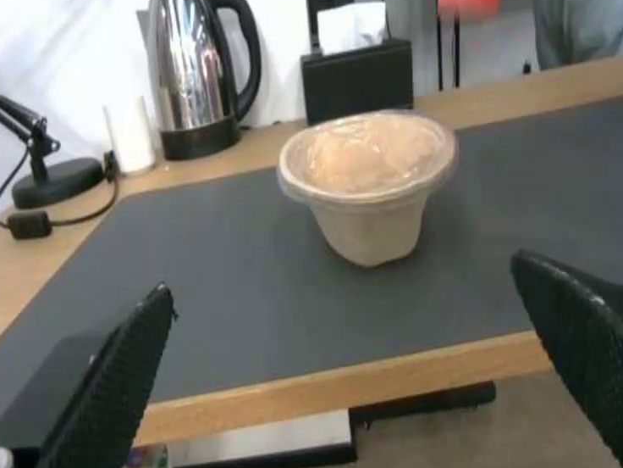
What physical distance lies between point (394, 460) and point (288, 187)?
1116 mm

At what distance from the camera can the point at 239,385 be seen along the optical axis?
0.791 feet

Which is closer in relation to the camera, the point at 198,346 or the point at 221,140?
the point at 198,346

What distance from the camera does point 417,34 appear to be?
2766mm

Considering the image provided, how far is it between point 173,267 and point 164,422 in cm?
16.7

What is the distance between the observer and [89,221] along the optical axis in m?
0.544

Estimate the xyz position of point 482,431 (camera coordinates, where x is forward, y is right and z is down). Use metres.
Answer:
(1.306, 0.543, 0.469)

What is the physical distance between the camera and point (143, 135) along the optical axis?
0.698m

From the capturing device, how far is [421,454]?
1.269m

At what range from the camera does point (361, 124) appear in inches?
17.31

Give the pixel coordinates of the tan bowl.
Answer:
(368, 179)

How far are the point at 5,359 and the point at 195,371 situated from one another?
0.167 metres

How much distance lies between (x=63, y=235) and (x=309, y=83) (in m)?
0.425

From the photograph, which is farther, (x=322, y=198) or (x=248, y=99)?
(x=248, y=99)

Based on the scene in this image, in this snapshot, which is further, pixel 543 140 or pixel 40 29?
pixel 40 29

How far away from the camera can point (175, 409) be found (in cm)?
23.7

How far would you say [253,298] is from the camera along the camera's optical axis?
31.9 cm

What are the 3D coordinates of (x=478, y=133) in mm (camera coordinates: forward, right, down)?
(575, 231, -103)
